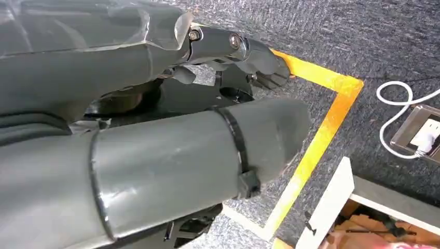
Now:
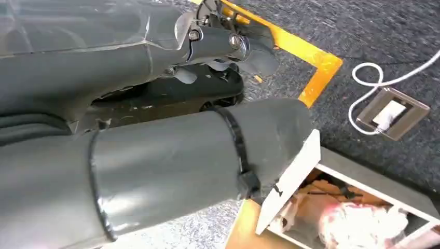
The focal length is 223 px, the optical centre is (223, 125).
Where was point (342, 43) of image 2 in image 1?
[360, 64]
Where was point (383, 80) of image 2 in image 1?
[413, 98]
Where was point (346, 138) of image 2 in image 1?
[382, 165]
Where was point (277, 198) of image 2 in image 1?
[311, 237]
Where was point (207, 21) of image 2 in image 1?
hidden
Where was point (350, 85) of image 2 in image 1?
[376, 107]
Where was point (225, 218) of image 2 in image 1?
out of view
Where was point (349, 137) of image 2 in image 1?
[386, 163]
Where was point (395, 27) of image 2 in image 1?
[415, 43]
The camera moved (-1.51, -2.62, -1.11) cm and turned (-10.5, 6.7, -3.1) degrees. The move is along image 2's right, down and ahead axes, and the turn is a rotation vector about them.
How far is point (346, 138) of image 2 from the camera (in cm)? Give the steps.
Same point in image 1: (382, 165)
Lens distortion: small
With the camera's turn undone = (382, 165) rotated by (10.5, -6.7, 3.1) degrees = (342, 129)
Disparity in y = 129 - 138 = -9 px, too small to triangulate
Estimated depth ≈ 66.2 cm
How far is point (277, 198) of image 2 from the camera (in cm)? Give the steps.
Same point in image 1: (311, 237)
Lens distortion: small
With the camera's turn undone = (311, 237) rotated by (10.5, -6.7, 3.1) degrees = (273, 190)
Disparity in y = 190 - 198 = -8 px, too small to triangulate
Estimated depth ≈ 74.5 cm
